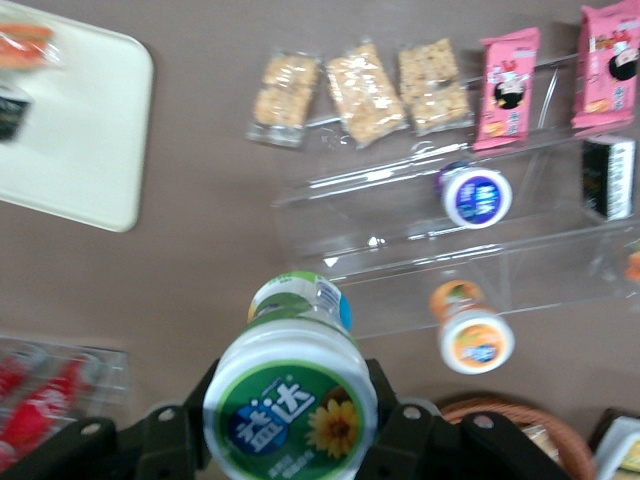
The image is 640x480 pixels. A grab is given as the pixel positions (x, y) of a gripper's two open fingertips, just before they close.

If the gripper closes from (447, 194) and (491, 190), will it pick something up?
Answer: No

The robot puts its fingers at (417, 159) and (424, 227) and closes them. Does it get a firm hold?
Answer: No

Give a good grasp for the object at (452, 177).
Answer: [[445, 225], [495, 159]]

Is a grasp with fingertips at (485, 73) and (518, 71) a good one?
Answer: No

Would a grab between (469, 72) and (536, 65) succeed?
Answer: Yes

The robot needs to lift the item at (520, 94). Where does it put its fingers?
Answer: [[462, 105], [533, 108]]

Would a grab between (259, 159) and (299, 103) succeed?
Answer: No

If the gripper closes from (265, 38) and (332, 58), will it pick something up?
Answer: No

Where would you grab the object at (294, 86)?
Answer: [[255, 89], [318, 107]]

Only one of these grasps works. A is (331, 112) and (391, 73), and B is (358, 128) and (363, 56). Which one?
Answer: A

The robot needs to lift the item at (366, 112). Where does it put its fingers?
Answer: [[335, 118], [393, 81]]

